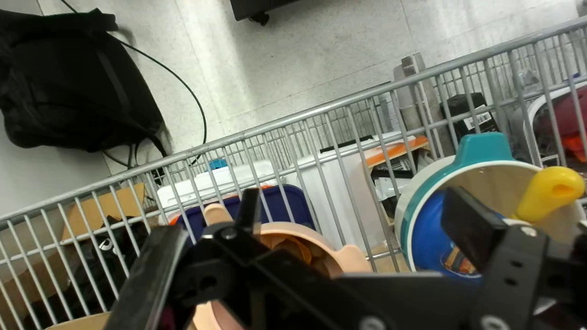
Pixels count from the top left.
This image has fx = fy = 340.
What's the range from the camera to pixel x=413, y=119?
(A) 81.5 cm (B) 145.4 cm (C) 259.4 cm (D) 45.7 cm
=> (A)
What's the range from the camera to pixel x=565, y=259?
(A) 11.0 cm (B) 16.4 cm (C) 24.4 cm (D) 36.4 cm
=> (A)
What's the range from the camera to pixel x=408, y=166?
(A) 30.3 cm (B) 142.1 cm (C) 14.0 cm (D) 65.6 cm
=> (D)
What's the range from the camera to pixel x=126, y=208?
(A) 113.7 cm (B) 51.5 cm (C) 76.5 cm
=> (C)
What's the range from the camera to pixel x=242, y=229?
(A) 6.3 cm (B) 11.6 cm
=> (B)
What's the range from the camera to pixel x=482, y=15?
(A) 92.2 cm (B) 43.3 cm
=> (A)
